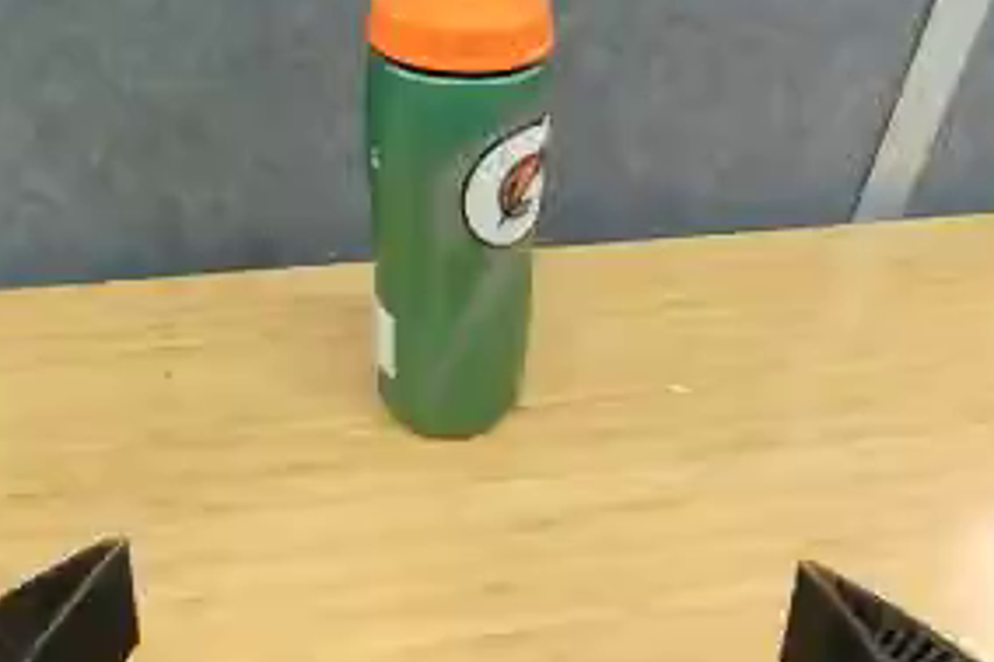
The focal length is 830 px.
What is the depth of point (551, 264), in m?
0.545
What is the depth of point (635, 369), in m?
0.465
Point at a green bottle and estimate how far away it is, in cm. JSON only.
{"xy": [453, 33], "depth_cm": 29.3}
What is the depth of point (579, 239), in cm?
58.7
